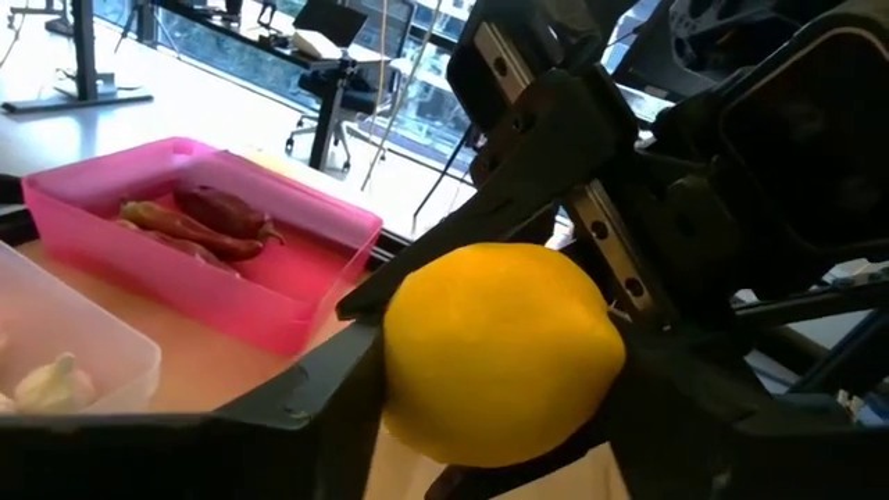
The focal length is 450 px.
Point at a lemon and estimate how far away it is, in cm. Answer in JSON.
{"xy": [502, 352], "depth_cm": 8.1}
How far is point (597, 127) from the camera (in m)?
0.111
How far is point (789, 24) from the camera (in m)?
0.165
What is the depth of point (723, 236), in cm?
11.8
